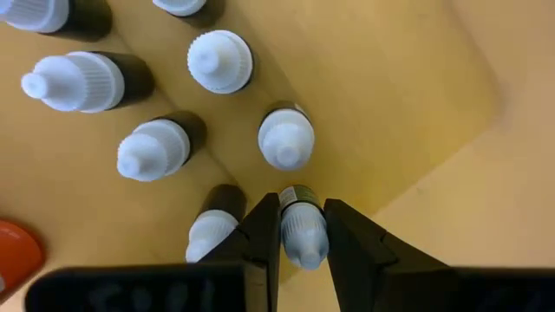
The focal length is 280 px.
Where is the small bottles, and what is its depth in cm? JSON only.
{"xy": [286, 139], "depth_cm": 7.7}
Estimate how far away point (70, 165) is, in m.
0.123
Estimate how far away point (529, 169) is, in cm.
12.8
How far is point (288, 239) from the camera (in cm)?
9.0
